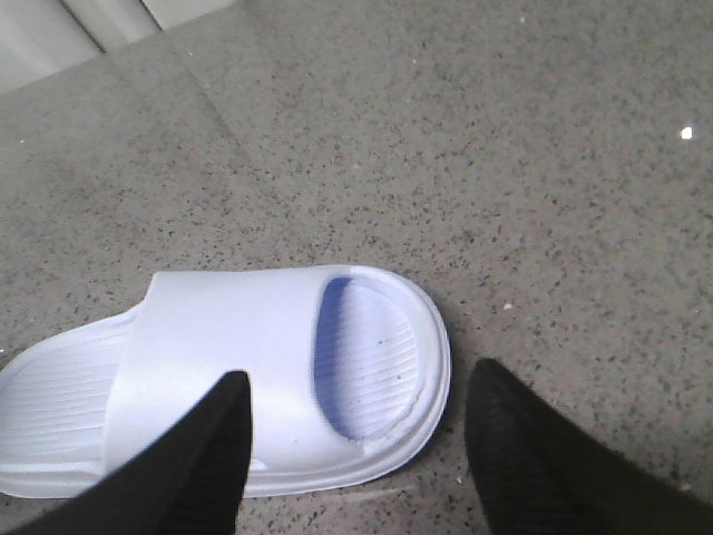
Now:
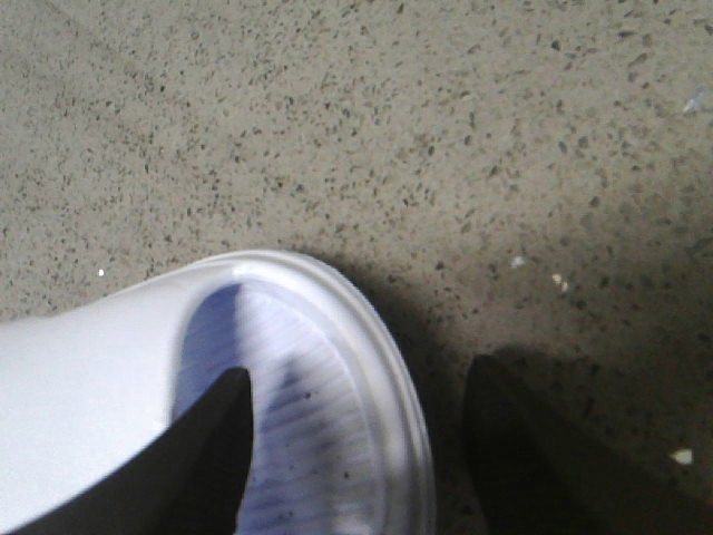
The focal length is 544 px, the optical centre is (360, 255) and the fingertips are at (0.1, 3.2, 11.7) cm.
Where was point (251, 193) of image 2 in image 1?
[354, 242]
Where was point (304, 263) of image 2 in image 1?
[394, 274]
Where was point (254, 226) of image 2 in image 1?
[352, 261]
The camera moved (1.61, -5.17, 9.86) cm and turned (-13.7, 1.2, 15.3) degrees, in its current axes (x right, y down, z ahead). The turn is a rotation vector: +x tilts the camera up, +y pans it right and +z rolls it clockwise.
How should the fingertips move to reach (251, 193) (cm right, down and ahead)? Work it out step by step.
In image 1: (354, 242)
Lens distortion: small
Corrected for the turn = (354, 242) rotated by (13.7, -1.2, -15.3) degrees = (321, 114)
Shift in y = 114 − 193 = -79 px
Pixels from centre = 114 − 255 = -141 px
Depth = (focal length × move down − pixels from centre × move ahead) / shift = (544 × (-5.17) − (-141) × 9.86) / (-79) = (-2812.48 − (-1390.26)) / (-79) = -1422.22 / (-79) = 18.0 cm
Right of the camera = (x − centre x) × depth / focal length = (251 − 360) × 18.0 / 544 = -3.6 cm
Down from the camera = (y − centre y) × depth / focal length = (193 − 255) × 18.0 / 544 = -2.1 cm
From the fingertips = (right, down, depth) − fingertips = (-3.6, -2.1, 18.0) − (0.1, 3.2, 11.7) = (-3.7, -5.3, 6.3) cm
Between the fingers? no
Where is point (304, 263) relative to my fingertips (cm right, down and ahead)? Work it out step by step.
In image 1: (394, 274)
Lens distortion: small
Corrected for the turn = (394, 274) rotated by (13.7, -1.2, -15.3) degrees = (370, 136)
Shift in y = 136 − 263 = -127 px
Pixels from centre = 136 − 255 = -119 px
Depth = (focal length × move down − pixels from centre × move ahead) / shift = (544 × (-5.17) − (-119) × 9.86) / (-127) = (-2812.48 − (-1173.34)) / (-127) = -1639.14 / (-127) = 12.9 cm
Right of the camera = (x − centre x) × depth / focal length = (304 − 360) × 12.9 / 544 = -1.3 cm
Down from the camera = (y − centre y) × depth / focal length = (263 − 255) × 12.9 / 544 = 0.2 cm
From the fingertips = (right, down, depth) − fingertips = (-1.3, 0.2, 12.9) − (0.1, 3.2, 11.7) = (-1.4, -3.0, 1.2) cm
Between the fingers? no
